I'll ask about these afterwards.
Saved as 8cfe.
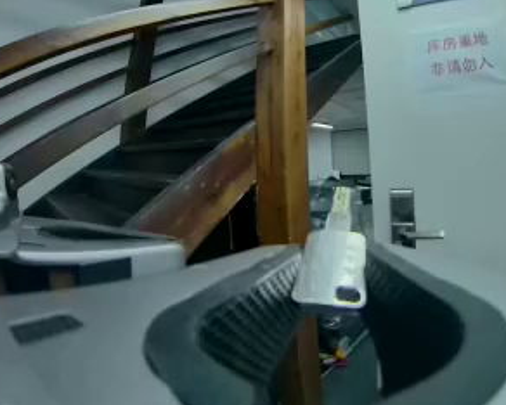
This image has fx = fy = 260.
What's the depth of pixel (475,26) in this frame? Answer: Approx. 43.0 cm.
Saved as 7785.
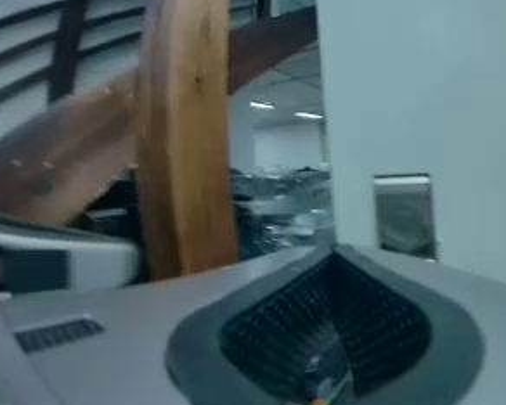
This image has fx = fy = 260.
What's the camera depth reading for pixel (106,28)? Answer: Approx. 150.3 cm.
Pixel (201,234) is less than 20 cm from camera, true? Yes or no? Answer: No.
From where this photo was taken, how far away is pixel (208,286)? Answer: Approx. 9.5 cm.
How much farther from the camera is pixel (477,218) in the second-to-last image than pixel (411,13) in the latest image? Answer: 35.2 cm.
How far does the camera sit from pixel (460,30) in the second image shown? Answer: Approx. 17.9 cm.
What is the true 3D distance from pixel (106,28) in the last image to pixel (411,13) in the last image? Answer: Approx. 198.6 cm.
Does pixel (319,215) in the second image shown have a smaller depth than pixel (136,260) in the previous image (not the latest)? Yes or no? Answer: No.
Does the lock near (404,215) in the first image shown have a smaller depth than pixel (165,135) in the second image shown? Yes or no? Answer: No.
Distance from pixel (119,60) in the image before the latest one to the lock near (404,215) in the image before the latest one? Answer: Approx. 210.1 cm.
